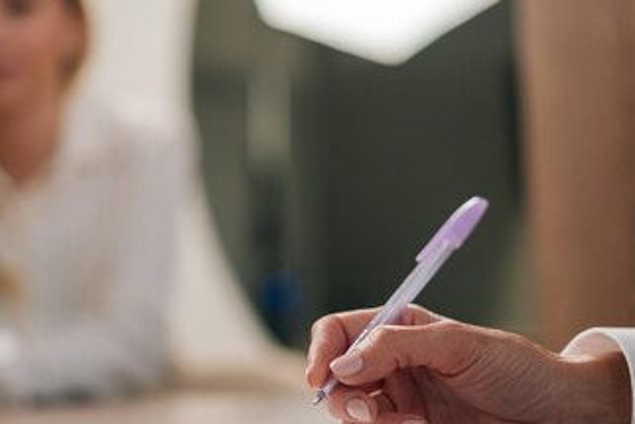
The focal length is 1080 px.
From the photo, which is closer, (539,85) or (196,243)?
(539,85)

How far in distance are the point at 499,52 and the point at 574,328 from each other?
0.53 m

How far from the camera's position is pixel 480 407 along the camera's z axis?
1.89 feet

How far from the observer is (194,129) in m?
2.32

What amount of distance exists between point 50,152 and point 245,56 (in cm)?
55

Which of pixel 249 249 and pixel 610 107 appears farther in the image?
pixel 249 249

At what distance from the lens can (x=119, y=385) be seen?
1.47 meters

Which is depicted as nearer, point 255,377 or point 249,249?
point 255,377

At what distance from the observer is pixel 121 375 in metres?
1.48

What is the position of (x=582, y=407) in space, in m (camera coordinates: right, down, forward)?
(0.14, 0.10, 0.57)

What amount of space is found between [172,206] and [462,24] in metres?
0.54

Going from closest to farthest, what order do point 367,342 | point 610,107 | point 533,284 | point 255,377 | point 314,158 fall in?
point 367,342
point 610,107
point 533,284
point 255,377
point 314,158

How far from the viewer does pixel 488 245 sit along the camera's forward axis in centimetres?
139

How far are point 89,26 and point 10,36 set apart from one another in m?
0.15

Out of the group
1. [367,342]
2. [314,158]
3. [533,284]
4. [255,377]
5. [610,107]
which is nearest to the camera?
[367,342]

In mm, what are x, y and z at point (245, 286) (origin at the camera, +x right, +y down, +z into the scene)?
(-147, 153, 2219)

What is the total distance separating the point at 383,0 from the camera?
6.02 ft

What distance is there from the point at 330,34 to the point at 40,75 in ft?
1.74

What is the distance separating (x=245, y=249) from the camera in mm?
2201

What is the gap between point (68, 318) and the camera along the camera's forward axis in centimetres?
172

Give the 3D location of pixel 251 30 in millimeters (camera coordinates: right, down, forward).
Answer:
(-134, -368, 2189)

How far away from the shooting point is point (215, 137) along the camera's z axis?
227cm

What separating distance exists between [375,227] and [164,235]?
1.12 feet
